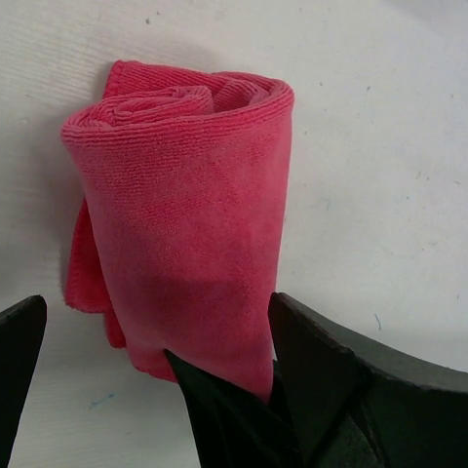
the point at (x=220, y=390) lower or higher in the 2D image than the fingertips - lower
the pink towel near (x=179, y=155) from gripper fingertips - 5.6 cm
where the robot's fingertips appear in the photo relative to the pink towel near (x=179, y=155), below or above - below
